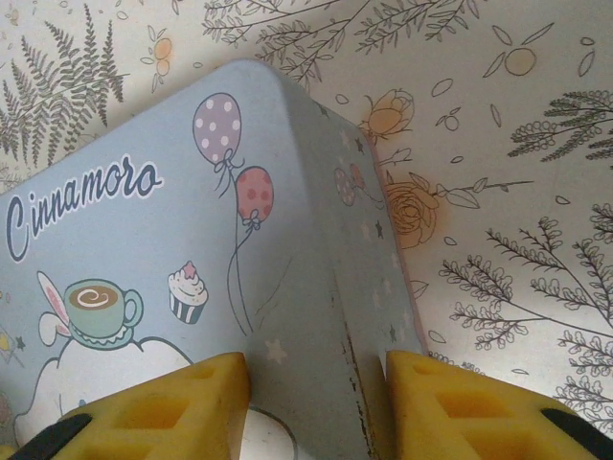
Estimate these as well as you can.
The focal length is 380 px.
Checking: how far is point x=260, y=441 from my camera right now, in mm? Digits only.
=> 90
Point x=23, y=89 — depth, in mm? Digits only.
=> 265
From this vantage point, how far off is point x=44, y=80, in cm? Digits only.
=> 25.3
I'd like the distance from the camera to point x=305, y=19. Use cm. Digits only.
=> 16.1
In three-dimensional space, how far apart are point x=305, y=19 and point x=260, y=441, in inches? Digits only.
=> 6.3
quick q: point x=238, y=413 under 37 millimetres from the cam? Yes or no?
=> No.
